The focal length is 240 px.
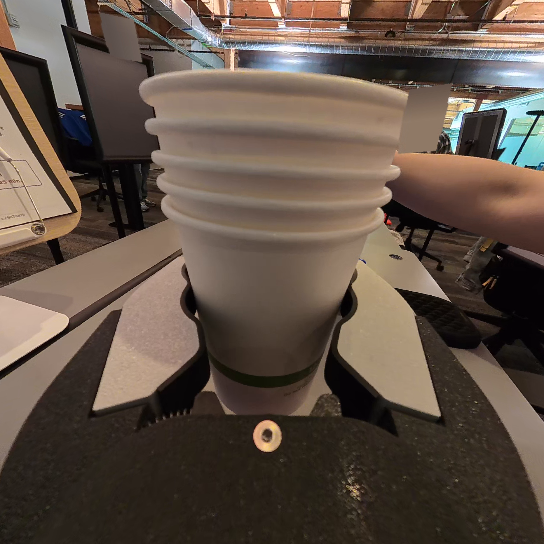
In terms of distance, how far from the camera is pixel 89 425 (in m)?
0.053

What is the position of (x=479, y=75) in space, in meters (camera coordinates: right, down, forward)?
(4.224, -4.044, 4.842)

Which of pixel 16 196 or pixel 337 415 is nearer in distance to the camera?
pixel 337 415

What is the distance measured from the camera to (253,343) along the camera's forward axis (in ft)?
0.303

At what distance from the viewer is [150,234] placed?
62.5 centimetres

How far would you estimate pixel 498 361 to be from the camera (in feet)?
4.349

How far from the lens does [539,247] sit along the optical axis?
0.972 ft

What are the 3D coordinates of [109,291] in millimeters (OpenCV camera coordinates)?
(-274, 31, 391)

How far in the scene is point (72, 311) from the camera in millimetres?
338

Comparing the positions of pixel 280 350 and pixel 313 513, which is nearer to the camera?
pixel 313 513

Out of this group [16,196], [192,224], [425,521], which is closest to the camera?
[425,521]

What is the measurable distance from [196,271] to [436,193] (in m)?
0.385

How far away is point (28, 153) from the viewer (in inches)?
10.13

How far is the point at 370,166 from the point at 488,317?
1.864 m

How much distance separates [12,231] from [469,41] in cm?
711.1

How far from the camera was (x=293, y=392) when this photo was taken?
114 millimetres

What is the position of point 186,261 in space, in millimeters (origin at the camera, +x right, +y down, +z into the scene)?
(-33, -4, 90)

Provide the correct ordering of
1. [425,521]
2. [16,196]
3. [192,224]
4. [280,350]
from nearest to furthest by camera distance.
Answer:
[425,521]
[192,224]
[280,350]
[16,196]

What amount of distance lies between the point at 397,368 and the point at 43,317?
16.95 inches

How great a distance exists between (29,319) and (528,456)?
59.5cm

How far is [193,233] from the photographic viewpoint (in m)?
0.073

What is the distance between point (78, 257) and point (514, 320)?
1816 millimetres
